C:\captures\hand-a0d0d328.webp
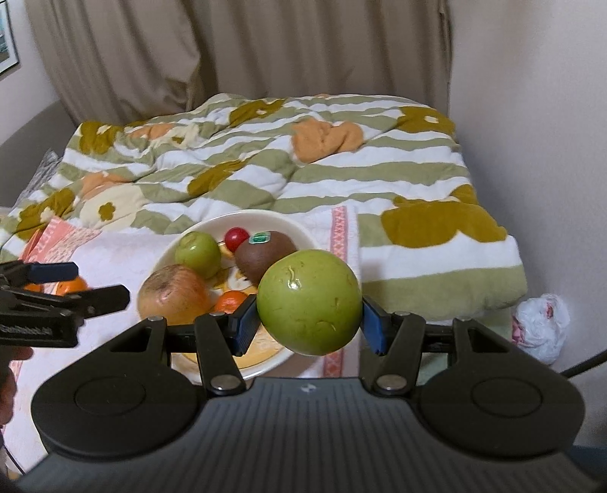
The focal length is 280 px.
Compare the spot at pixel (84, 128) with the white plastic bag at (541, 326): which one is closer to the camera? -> The white plastic bag at (541, 326)
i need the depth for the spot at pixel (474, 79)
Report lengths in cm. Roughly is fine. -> 76 centimeters
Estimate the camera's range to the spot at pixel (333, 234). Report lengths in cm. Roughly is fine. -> 33 centimeters
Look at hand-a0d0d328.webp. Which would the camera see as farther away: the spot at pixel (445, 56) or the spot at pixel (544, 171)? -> The spot at pixel (445, 56)
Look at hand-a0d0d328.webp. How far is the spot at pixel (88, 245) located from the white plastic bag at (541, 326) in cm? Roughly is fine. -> 91 centimeters
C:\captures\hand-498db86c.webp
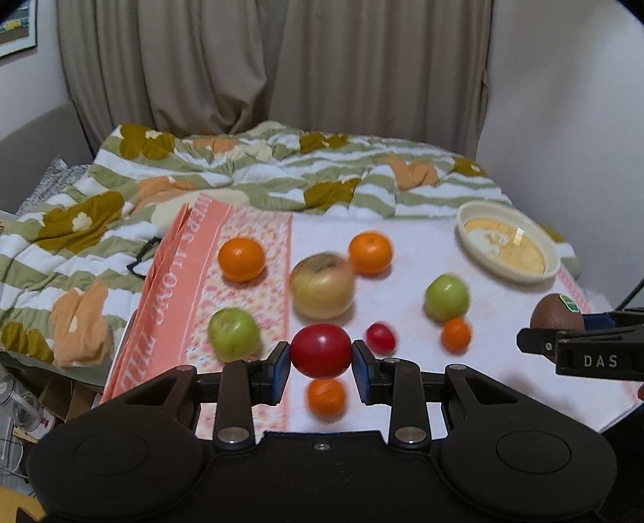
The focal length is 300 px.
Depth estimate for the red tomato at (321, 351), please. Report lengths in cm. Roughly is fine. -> 14 centimeters
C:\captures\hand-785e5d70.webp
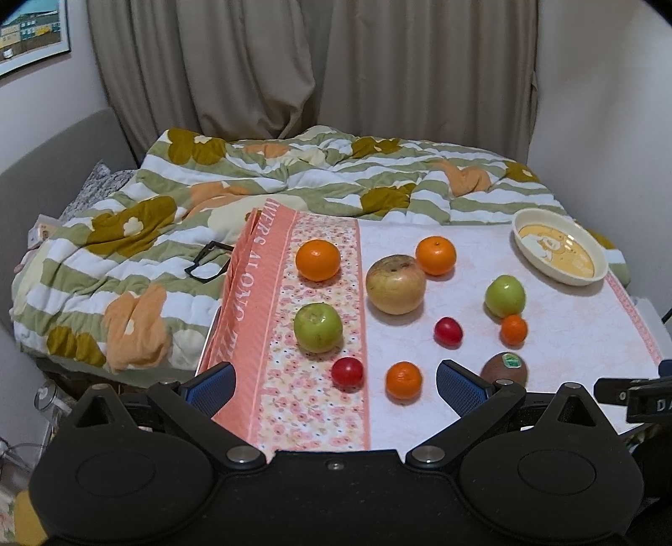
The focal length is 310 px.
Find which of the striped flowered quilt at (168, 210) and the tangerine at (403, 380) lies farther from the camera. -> The striped flowered quilt
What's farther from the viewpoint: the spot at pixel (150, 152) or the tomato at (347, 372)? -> The spot at pixel (150, 152)
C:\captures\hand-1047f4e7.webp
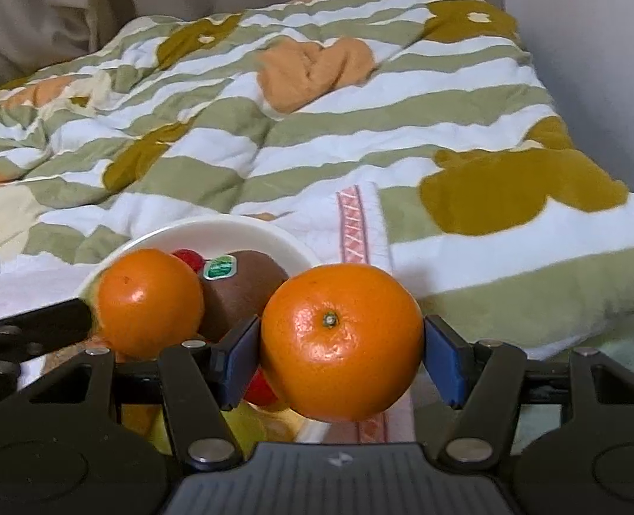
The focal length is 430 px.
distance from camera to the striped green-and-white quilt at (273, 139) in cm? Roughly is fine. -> 71 centimeters
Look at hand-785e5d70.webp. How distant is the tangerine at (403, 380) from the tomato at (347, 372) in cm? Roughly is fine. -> 6 centimeters
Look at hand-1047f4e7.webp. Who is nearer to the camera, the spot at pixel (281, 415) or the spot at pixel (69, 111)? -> The spot at pixel (281, 415)
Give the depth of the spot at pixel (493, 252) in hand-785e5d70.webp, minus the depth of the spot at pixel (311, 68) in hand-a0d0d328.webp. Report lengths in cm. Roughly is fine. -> -70 centimeters
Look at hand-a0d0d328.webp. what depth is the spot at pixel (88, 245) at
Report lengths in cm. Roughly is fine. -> 39 centimeters
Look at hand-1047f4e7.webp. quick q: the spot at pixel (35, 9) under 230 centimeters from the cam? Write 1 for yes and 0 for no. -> 1
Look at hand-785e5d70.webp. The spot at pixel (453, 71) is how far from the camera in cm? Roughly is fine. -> 115 centimeters
